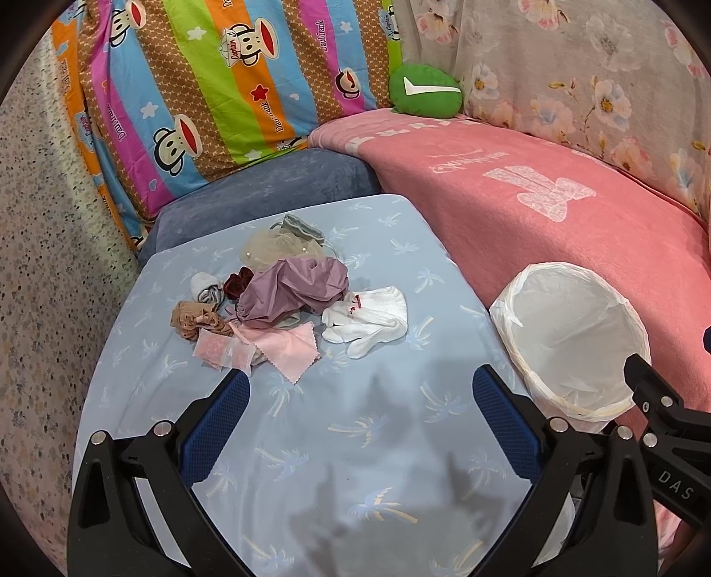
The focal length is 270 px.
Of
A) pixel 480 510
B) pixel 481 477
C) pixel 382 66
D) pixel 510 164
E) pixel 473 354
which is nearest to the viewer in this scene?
pixel 480 510

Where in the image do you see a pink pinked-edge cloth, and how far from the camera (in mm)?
(289, 350), 300 mm

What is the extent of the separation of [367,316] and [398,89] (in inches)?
47.99

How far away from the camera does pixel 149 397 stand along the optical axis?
27.8 cm

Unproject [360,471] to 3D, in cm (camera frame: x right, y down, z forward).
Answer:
(-0.2, 16.6, 21.2)

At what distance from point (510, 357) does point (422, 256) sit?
0.211 meters

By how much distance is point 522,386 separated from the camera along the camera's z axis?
0.244 meters

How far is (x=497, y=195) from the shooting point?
457 millimetres

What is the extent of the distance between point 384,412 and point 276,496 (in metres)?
0.139

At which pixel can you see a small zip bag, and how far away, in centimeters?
(221, 350), 30.5 centimeters

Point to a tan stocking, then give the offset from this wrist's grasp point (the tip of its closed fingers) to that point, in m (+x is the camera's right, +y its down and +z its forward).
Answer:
(195,321), offset (-0.211, 0.005, 0.169)

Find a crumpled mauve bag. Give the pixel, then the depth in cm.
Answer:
(293,289), 29.0 cm

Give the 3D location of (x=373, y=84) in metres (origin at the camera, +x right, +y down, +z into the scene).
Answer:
(0.051, -0.953, 1.002)

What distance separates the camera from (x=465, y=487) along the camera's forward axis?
18.6cm

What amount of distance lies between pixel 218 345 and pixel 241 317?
47 millimetres

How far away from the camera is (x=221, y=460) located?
0.725 feet

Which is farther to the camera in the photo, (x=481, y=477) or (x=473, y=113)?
(x=473, y=113)

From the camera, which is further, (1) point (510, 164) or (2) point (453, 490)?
(1) point (510, 164)

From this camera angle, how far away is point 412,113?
1.076 metres

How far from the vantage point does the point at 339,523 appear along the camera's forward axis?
0.577ft

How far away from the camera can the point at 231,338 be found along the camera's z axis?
312 millimetres
